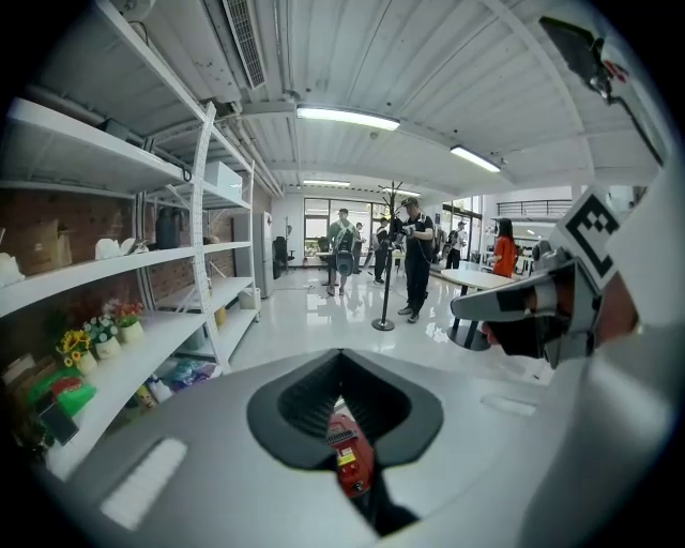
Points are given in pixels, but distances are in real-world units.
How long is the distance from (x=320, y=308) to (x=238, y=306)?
1.139 m

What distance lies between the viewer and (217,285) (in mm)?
1388

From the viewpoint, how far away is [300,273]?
4785 millimetres

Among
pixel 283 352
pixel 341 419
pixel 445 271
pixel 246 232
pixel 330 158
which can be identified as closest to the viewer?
pixel 341 419

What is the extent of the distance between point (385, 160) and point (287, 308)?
3.566 metres

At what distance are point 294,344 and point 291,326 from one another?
346 millimetres

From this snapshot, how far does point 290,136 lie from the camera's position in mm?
2218

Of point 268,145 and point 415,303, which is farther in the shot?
point 268,145

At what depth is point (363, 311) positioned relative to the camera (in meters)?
2.334

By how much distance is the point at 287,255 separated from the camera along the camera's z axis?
4.908m

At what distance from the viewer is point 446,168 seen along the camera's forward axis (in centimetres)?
292.7

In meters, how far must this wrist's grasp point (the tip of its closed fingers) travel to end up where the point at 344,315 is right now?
2.153

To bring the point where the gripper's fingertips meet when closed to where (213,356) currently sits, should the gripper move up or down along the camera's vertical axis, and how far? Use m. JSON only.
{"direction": "down", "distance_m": 0.558}

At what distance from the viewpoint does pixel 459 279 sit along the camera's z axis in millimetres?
1331

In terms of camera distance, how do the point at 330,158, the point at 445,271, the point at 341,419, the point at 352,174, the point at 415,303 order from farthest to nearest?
the point at 352,174 → the point at 330,158 → the point at 415,303 → the point at 445,271 → the point at 341,419

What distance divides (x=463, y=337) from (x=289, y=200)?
5.432 metres

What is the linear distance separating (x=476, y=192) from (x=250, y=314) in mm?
6056

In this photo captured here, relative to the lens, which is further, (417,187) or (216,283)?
(417,187)

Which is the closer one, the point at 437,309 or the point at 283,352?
the point at 283,352

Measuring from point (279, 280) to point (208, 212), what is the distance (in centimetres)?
244.5

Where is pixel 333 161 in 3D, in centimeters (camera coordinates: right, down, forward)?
(-20.6, -266.3, 321.8)

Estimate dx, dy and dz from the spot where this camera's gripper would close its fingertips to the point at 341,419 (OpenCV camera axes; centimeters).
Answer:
(-1.0, 44.3, 35.7)

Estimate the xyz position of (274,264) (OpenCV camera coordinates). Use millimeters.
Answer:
(-1756, -345, 4012)

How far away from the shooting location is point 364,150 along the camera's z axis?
2689mm

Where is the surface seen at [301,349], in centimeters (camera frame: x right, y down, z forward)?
(-39.2, 67.9, 145.1)

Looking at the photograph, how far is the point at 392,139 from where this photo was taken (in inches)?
87.87

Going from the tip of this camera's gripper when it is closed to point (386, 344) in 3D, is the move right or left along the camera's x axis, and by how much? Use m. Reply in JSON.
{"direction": "right", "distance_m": 0.447}
